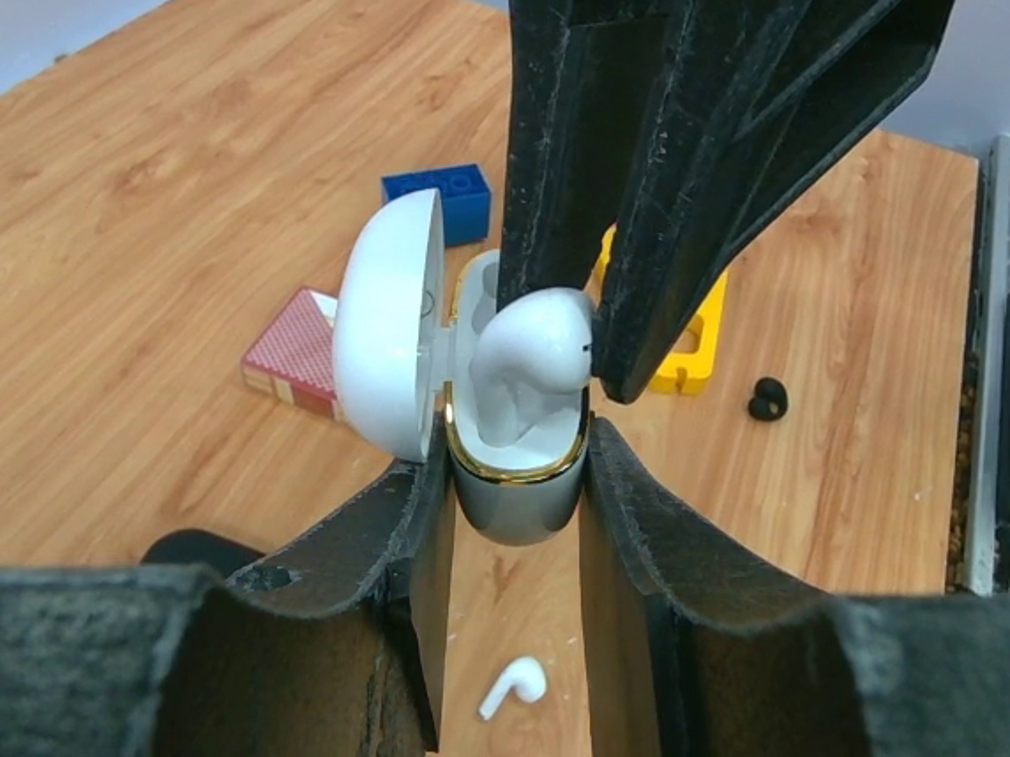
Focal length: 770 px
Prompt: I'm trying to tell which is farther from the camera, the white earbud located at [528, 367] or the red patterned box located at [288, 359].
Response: The red patterned box is further.

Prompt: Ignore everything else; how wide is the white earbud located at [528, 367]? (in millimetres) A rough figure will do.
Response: About 17 mm, judging by the image.

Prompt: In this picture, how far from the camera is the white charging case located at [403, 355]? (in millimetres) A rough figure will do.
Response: It's about 106 mm away.

